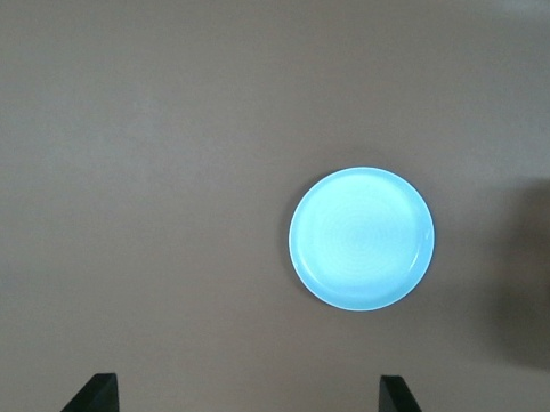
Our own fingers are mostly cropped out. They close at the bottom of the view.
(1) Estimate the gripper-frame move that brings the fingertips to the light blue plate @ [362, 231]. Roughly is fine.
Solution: right by 12 cm, up by 3 cm and forward by 42 cm
